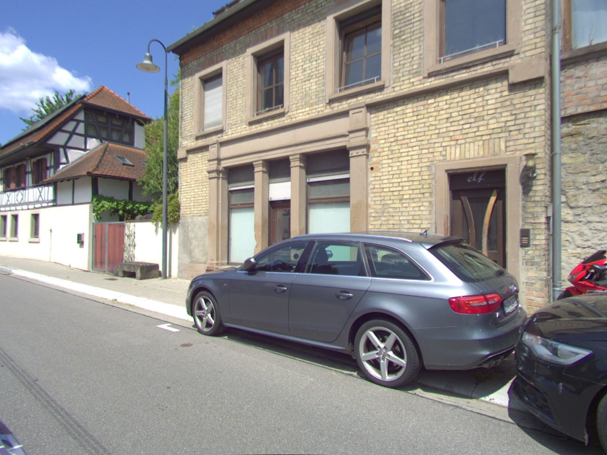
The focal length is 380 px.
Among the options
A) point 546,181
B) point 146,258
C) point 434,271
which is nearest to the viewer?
point 434,271

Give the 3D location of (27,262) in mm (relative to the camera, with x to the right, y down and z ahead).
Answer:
(-13112, 1639, 17310)

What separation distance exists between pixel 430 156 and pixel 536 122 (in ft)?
5.18

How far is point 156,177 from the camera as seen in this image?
1382 centimetres

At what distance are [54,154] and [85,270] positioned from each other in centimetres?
628

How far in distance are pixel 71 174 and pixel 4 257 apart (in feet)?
28.0

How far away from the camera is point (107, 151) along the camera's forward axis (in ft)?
60.6

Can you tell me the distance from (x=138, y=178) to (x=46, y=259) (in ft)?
19.7

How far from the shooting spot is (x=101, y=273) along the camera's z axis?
1454 cm

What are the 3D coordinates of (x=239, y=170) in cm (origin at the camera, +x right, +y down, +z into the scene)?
(-175, -152, 1027)

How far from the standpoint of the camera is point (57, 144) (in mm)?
17249

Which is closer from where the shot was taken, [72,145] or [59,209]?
[59,209]

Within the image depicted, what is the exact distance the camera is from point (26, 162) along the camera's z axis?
1930 cm

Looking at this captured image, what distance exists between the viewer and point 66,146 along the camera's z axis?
17588 mm

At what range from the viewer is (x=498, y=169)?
6.18 meters

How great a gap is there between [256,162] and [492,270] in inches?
267

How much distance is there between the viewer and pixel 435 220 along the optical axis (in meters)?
6.64

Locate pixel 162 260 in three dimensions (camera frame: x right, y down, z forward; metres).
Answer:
(-4.31, 0.97, 11.33)

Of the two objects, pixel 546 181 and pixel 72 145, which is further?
pixel 72 145

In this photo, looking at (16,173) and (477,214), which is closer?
(477,214)

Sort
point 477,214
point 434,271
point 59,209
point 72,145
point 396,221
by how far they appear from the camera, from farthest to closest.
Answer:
point 72,145, point 59,209, point 396,221, point 477,214, point 434,271

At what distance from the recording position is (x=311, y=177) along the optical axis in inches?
343

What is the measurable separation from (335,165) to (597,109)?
4376 millimetres
